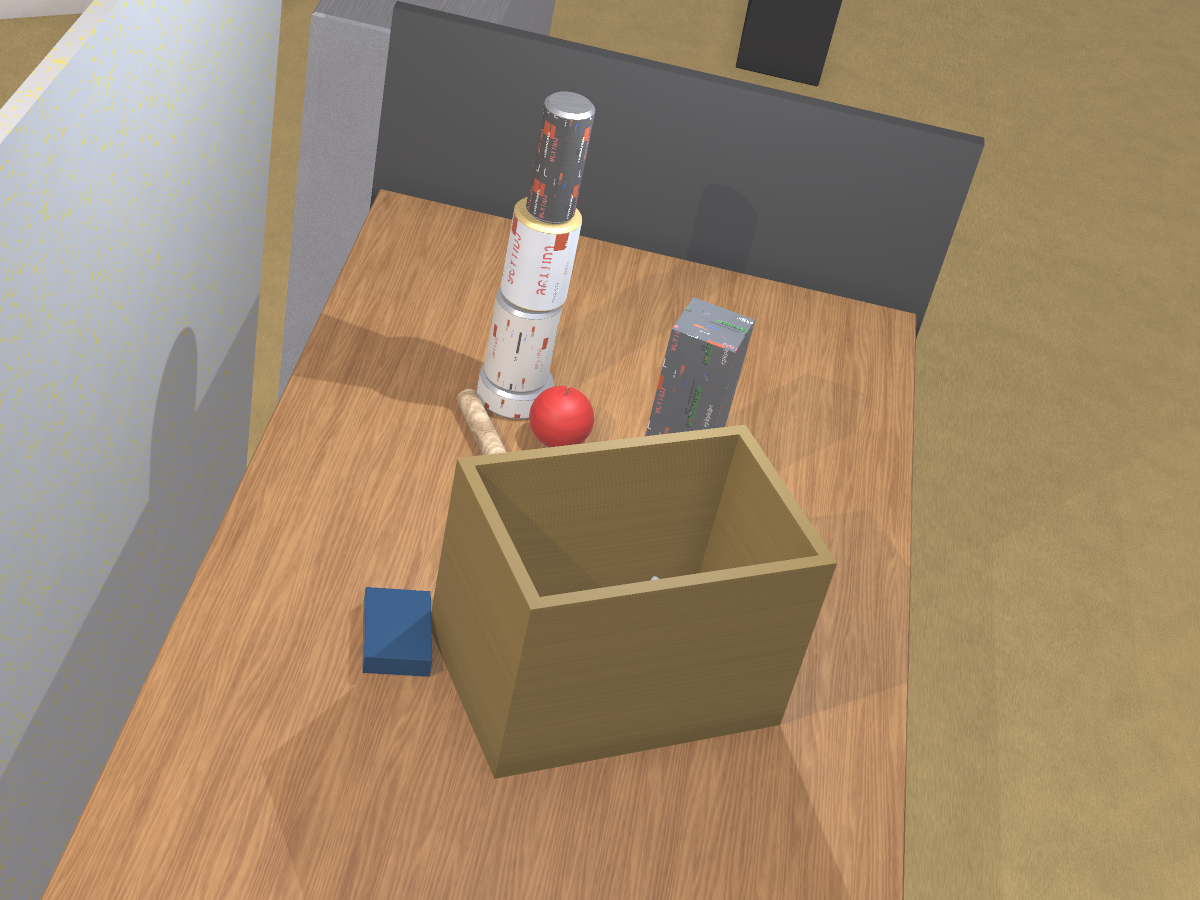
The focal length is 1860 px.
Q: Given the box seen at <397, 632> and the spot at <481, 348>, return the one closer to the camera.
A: box seen at <397, 632>
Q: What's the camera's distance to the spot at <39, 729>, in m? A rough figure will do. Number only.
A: 2.0
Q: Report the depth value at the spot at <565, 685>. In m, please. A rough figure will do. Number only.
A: 1.7
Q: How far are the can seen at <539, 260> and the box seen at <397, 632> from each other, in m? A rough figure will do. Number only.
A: 0.4
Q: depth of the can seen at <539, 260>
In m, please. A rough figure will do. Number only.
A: 2.0
